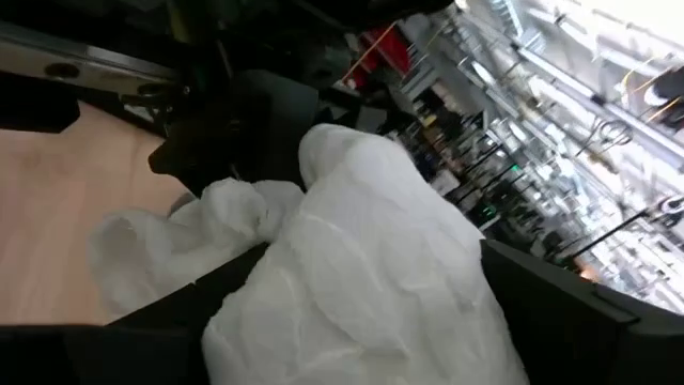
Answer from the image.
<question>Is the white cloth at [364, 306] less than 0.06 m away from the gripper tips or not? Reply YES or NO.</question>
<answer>YES</answer>
